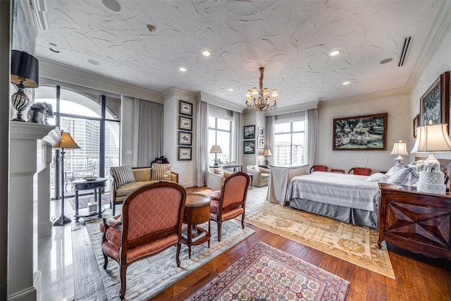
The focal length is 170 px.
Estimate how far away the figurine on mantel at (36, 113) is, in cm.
153.3
